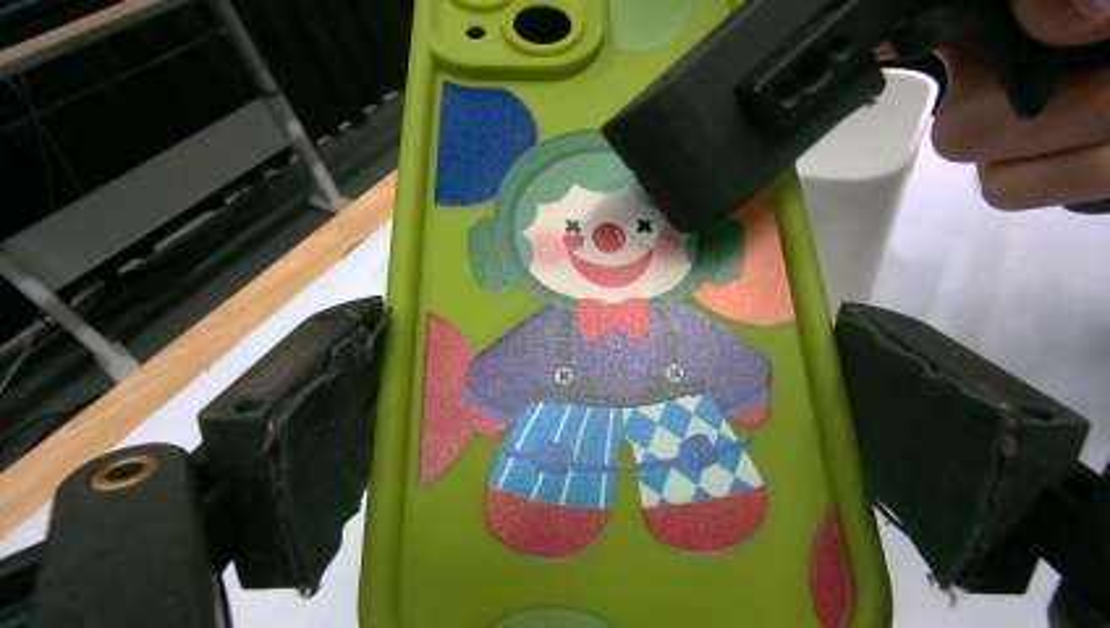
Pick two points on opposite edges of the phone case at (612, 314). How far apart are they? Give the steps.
True span ≈ 6.5 cm
Opposite edges: (393, 314), (828, 314)
Span in the image = 828 − 393 = 435 px
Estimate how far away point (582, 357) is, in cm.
8.3
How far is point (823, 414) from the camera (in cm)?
8.0
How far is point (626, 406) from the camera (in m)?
0.080
